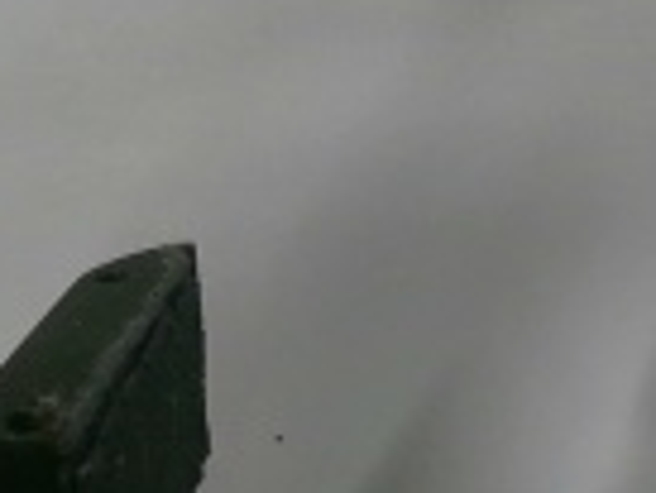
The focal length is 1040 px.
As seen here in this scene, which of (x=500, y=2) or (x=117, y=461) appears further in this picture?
(x=500, y=2)

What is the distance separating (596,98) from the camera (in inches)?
6.63

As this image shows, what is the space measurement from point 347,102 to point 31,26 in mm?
60

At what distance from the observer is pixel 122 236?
16.0 centimetres

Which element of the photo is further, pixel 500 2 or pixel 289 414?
pixel 500 2

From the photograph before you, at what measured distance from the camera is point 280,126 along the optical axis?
0.171m

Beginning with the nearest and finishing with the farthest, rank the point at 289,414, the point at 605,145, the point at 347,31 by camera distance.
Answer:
the point at 289,414 < the point at 605,145 < the point at 347,31

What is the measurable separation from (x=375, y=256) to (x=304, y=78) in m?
0.039

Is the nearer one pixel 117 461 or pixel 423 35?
pixel 117 461

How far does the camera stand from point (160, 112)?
17.5 centimetres

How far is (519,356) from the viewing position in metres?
0.142

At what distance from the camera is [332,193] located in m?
0.162

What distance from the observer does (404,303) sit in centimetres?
14.9

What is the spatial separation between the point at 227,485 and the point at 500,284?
0.048 meters

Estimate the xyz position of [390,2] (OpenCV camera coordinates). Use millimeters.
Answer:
(12, -44, 186)

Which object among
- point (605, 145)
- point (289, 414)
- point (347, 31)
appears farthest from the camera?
point (347, 31)

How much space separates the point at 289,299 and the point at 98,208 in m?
0.035

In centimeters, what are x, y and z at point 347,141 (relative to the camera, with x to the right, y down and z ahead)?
(0.3, -1.7, 16.8)

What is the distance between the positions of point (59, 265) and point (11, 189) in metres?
0.018

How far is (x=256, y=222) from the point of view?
160mm

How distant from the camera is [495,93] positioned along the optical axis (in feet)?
0.562

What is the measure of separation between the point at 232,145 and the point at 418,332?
46 mm

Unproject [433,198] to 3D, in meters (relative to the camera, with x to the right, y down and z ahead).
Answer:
(0.017, -0.007, 0.160)
